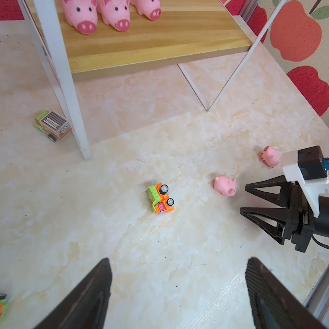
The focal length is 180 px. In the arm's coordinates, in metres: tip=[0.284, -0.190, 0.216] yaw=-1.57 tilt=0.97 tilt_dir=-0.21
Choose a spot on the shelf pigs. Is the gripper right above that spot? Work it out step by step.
Shelf pigs: at (80, 17)
Going straight down, the gripper lands at: (137, 263)
Offset right in the image ≈ -0.093 m
Offset up in the image ≈ 0.202 m
Image right, in the arm's axes = (cos(yaw), sin(yaw)) = (cos(-1.57), sin(-1.57)) = (0.001, -1.000)
Image up, in the arm's axes = (-sin(yaw), cos(yaw)) = (1.000, 0.001)
Move = offset right × image right + offset up × image up = -0.093 × (0.001, -1.000) + 0.202 × (1.000, 0.001) = (0.202, 0.093) m
Goal = tip + move = (0.284, -0.190) + (0.202, 0.093) = (0.486, -0.097) m
Length of the move = √(0.202² + 0.093²) = 0.222 m
Lined up (within 0.02 m)? 0.222 ≥ 0.02, so no
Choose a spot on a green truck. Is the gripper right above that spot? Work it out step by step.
Green truck: at (53, 125)
Going straight down, the gripper lands at: (137, 263)
Offset right in the image ≈ -0.144 m
Offset up in the image ≈ 0.172 m
Image right, in the arm's axes = (cos(yaw), sin(yaw)) = (cos(-1.57), sin(-1.57)) = (0.001, -1.000)
Image up, in the arm's axes = (-sin(yaw), cos(yaw)) = (1.000, 0.001)
Move = offset right × image right + offset up × image up = -0.144 × (0.001, -1.000) + 0.172 × (1.000, 0.001) = (0.172, 0.144) m
Goal = tip + move = (0.284, -0.190) + (0.172, 0.144) = (0.456, -0.046) m
Length of the move = √(0.172² + 0.144²) = 0.224 m
Lined up (within 0.02 m)? 0.224 ≥ 0.02, so no
